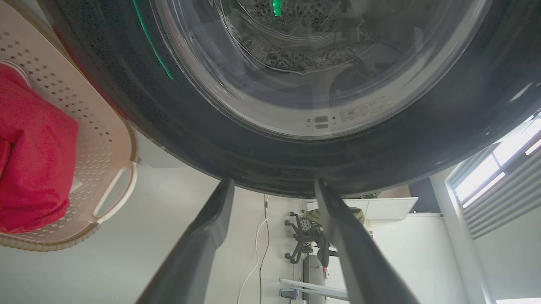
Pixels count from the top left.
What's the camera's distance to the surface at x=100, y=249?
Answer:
about 40.2 centimetres
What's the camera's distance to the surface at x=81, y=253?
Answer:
about 36.5 centimetres
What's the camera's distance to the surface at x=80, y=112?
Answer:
about 28.2 centimetres
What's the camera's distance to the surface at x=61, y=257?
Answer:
about 33.1 centimetres
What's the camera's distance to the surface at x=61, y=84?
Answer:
about 25.1 centimetres
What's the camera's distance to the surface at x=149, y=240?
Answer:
about 53.8 centimetres
